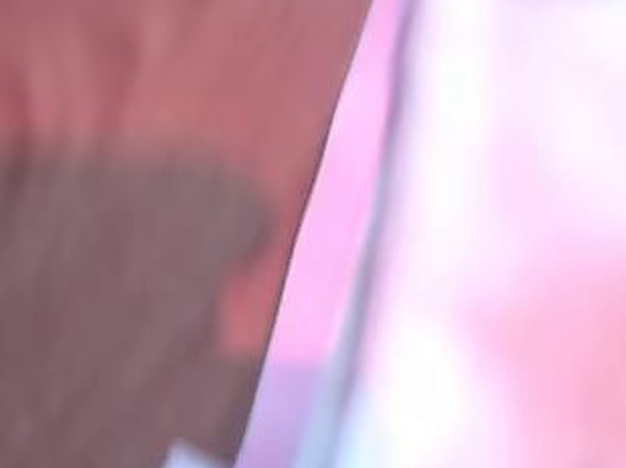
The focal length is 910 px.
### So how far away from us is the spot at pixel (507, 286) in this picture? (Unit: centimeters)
22.4

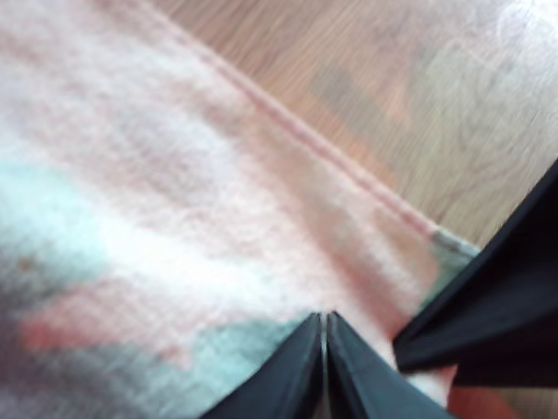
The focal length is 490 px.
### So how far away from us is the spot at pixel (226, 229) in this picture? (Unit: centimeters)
13.7

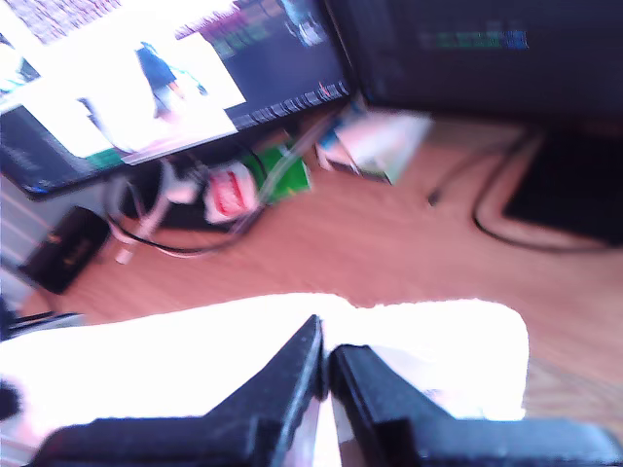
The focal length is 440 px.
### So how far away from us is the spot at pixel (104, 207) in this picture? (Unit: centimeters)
93.1

